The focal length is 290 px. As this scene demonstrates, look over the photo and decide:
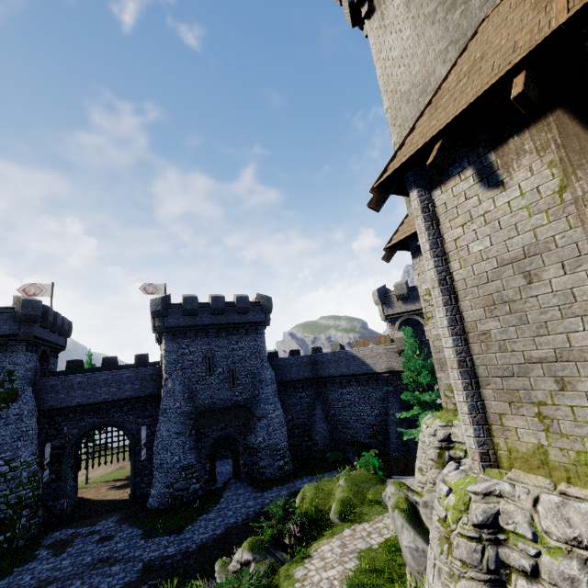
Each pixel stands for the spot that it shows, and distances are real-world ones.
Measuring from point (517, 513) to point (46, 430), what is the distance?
32423 mm

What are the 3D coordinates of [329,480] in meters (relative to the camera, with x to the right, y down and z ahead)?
(2.12, 11.22, 17.64)

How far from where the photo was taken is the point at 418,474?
8.72 meters

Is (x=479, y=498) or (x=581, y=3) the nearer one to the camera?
(x=581, y=3)

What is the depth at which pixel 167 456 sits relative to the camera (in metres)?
24.0

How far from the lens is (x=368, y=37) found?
39.8 feet

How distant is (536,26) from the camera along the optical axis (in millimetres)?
4148

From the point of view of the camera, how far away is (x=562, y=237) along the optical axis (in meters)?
4.00

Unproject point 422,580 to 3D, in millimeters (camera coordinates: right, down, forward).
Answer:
(2801, 6255, 6426)

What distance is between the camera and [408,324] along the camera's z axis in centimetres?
3622

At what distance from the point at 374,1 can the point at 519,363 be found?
14.7 m

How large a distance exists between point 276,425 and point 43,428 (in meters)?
19.5

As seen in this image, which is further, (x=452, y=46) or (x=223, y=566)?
(x=223, y=566)

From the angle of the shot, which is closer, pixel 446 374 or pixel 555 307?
pixel 555 307

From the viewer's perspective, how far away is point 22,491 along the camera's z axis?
20469 mm

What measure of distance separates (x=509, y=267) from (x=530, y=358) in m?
1.40

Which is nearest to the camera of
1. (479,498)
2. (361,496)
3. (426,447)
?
(479,498)

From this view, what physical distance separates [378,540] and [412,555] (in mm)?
6770

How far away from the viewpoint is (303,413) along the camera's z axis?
32219 mm

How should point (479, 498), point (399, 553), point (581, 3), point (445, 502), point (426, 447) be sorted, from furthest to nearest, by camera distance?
point (399, 553)
point (426, 447)
point (445, 502)
point (479, 498)
point (581, 3)

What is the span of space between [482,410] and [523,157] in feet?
13.3

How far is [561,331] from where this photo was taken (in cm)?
402

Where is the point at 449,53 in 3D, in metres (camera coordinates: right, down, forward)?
(4.66, -7.18, 8.79)
